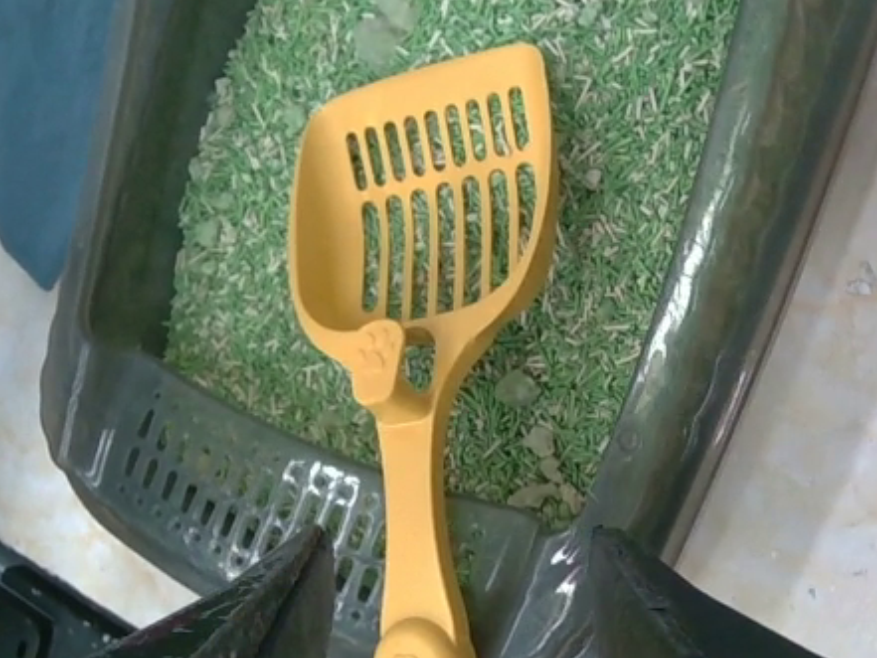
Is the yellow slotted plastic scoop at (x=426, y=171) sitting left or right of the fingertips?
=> left
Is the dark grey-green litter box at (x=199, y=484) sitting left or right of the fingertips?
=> left
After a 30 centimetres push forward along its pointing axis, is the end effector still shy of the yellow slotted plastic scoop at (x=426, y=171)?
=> Nope.
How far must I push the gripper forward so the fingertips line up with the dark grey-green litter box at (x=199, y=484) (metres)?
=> 0.090
